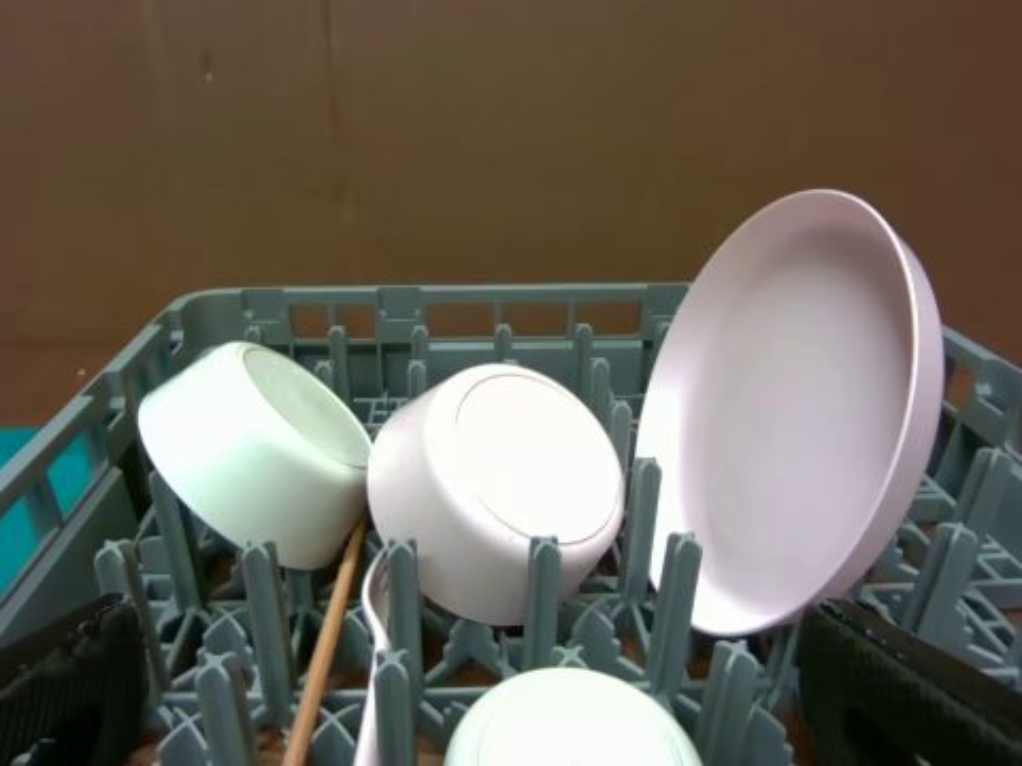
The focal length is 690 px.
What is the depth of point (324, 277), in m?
0.61
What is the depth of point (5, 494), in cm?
26.9
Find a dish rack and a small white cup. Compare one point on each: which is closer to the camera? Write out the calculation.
Dish rack: at (1014, 575), depth: about 34.0 cm
Small white cup: at (252, 435), depth: about 28.5 cm
Compare the depths: 28.5 < 34.0
Closer: small white cup
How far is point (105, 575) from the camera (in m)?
0.25
